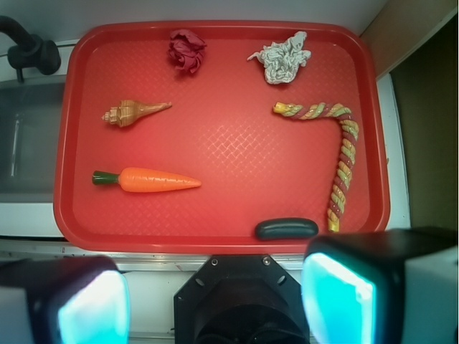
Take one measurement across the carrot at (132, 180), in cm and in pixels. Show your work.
Physical span ~ 12.5 cm
Edges: (92, 180), (197, 180)
Apparent span = 197 - 92 = 105 px
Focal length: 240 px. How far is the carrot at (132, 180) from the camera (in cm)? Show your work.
Depth = focal length * physical span / apparent span = 240 * 12.5 / 105 = 28.6 cm
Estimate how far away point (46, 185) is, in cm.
29.8
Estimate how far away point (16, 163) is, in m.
0.301
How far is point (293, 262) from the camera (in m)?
0.276
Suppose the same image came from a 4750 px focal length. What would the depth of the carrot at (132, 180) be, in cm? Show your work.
Depth = focal length * physical span / apparent span = 4750 * 12.5 / 105 = 565.5 cm
